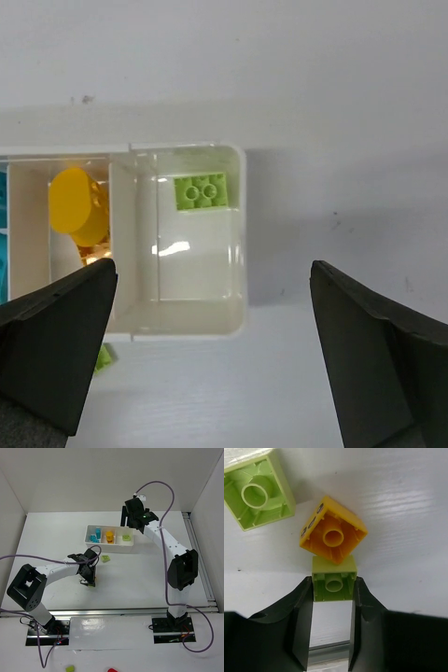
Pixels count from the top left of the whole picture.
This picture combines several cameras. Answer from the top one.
### How far back from the lens is point (363,261)?
[A] 342 mm
[B] 732 mm
[C] 501 mm
A

### How far apart are the tray near (190,319) and point (182,70) in real space, point to point?
[A] 366 mm
[B] 235 mm
B

### How much distance separates the camera from the tray near (190,319)?
[A] 543 mm
[B] 304 mm
B

### hey which is further back, point (193,338) or point (367,203)
[A] point (367,203)
[B] point (193,338)
A

### Find the depth of point (126,228).
[A] 325 mm
[B] 230 mm
A

### Determine the additional camera distance of point (348,186) over point (438,326).
[A] 264 mm
[B] 379 mm
A

